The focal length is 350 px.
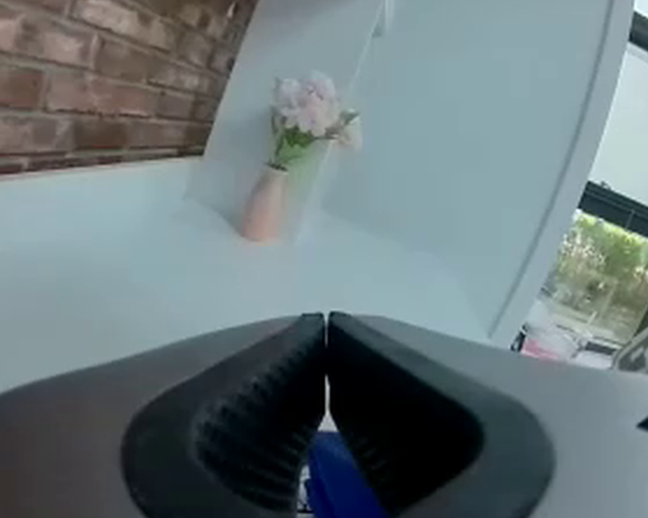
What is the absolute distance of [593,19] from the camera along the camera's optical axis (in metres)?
0.86

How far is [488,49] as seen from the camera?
0.94 metres

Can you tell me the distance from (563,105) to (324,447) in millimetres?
1272

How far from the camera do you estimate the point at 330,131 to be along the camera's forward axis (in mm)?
490

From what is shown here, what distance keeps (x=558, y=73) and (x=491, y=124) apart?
0.32 meters

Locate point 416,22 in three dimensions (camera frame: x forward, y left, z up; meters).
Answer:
(0.931, -0.312, 0.744)

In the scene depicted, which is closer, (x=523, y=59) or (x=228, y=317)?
(x=228, y=317)

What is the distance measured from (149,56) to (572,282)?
2.41m

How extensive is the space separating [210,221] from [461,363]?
0.57 meters

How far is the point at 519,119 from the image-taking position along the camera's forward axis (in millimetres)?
1018

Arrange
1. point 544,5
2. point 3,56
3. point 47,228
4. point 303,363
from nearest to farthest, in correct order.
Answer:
point 303,363 < point 3,56 < point 47,228 < point 544,5

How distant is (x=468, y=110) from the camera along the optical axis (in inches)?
40.25

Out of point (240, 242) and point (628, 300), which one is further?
point (628, 300)

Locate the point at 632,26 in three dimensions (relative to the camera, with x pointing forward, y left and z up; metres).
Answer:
(1.053, -1.455, 0.930)

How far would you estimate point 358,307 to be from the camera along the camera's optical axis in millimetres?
536

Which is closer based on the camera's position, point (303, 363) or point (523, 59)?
point (303, 363)

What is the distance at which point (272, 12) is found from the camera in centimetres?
51.9

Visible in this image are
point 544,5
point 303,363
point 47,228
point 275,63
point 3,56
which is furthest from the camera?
point 544,5

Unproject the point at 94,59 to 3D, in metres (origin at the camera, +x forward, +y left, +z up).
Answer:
(0.364, 0.314, 0.244)

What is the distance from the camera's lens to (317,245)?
27.86 inches

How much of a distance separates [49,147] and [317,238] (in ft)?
1.68

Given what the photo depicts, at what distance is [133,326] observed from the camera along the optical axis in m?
0.32

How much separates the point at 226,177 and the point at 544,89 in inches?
42.13
